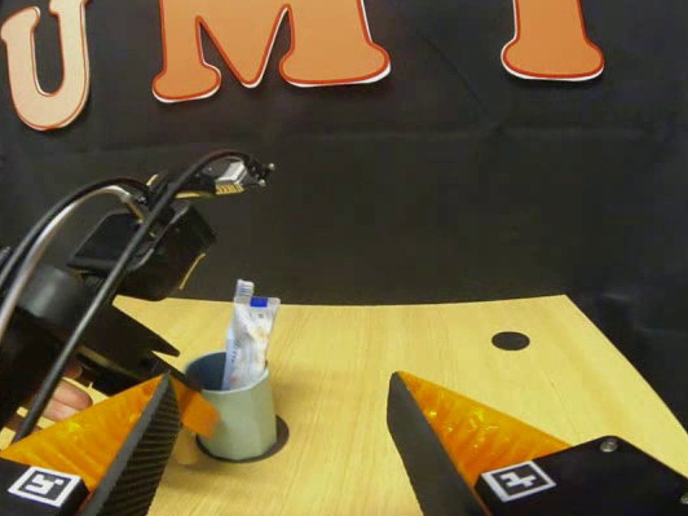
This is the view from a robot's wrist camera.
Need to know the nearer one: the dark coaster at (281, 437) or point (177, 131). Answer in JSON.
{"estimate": "dark coaster at (281, 437)"}
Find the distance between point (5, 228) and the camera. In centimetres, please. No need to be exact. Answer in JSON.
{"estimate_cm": 65}
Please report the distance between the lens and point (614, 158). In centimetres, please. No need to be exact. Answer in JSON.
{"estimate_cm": 47}
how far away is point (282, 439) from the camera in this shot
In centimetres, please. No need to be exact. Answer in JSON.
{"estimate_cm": 36}
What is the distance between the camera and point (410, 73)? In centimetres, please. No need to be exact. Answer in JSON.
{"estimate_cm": 47}
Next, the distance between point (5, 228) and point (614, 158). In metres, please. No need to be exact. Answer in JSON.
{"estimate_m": 1.11}
